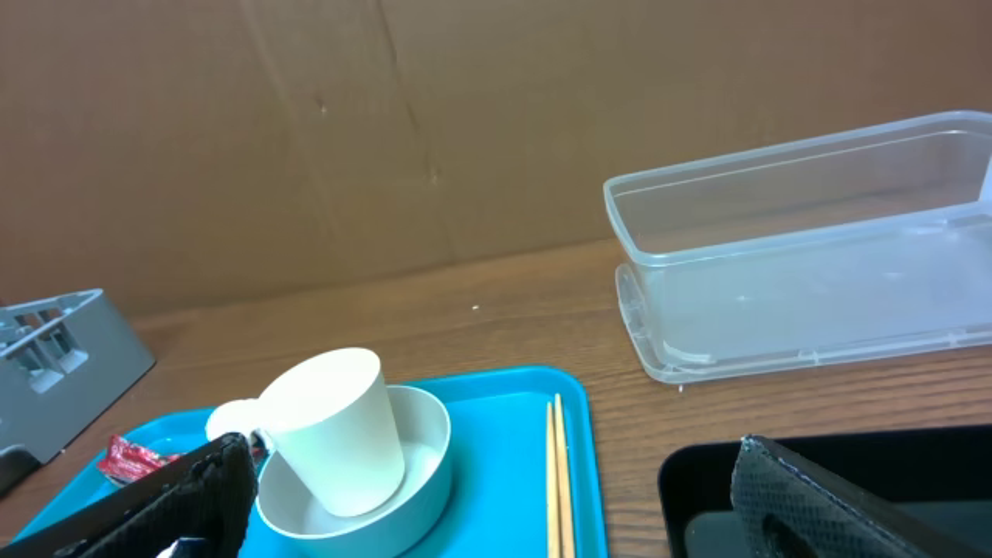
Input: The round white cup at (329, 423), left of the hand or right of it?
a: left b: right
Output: a
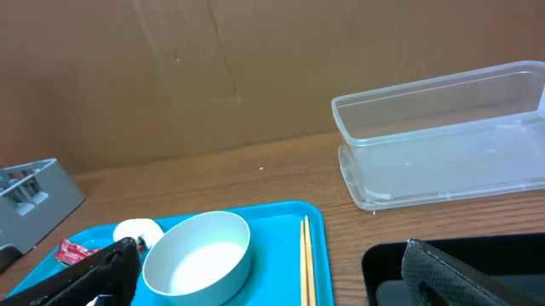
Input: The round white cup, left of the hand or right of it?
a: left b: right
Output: a
